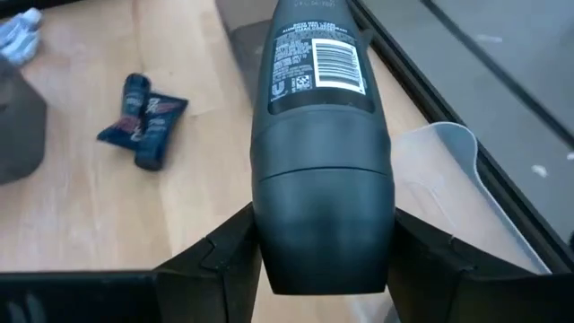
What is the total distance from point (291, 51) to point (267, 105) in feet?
0.070

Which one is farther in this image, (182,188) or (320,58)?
(182,188)

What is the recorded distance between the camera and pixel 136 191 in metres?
0.306

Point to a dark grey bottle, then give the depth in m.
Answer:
(319,117), 0.085 m

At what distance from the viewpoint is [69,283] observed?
0.034 metres

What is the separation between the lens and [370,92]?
0.096 meters

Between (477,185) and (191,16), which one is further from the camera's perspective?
(191,16)

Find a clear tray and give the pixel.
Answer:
(457, 170)

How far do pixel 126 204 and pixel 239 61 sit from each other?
0.223 m

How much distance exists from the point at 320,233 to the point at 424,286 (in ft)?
0.091

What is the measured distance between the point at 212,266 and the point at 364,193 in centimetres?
4.4

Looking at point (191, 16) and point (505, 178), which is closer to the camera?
point (505, 178)

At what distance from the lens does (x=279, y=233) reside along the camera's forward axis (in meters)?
0.081

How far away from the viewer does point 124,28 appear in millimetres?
450

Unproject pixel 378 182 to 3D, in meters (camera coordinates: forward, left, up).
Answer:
(0.083, -0.026, -0.006)

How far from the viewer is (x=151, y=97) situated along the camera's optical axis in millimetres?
348

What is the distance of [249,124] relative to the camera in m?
0.346

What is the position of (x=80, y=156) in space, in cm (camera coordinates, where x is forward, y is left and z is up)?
(33.1, 23.9, 0.8)

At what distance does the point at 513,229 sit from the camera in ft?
0.879
